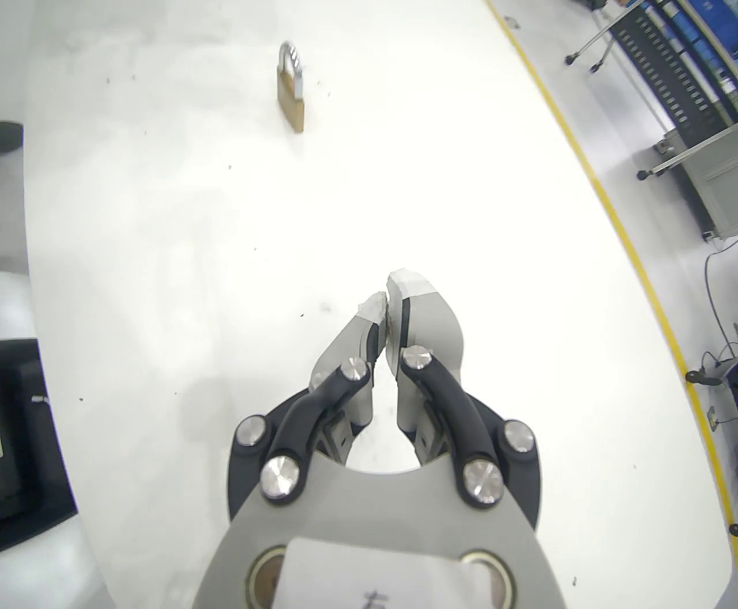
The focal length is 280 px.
Am I right that the surface at column 75, row 331 is closer to the camera than the surface at column 628, row 106, or not? Write 1 for yes and 0 for no.
1
Which is at a greater distance from the camera, the surface at column 426, row 154 or the surface at column 82, row 342? Tell me briefly.
The surface at column 426, row 154, it's more distant.
What's the camera depth reading for the surface at column 421, row 59? Tell me briefly.
The camera is 13.5 inches from the surface at column 421, row 59.
The surface at column 557, row 326 vs the surface at column 594, row 267, which is nearer the lens? Tell me briefly.
the surface at column 557, row 326
Quick check: how far is the surface at column 82, row 342 from the surface at column 421, row 59? Tell me briefly.
The distance is about 18.1 inches.
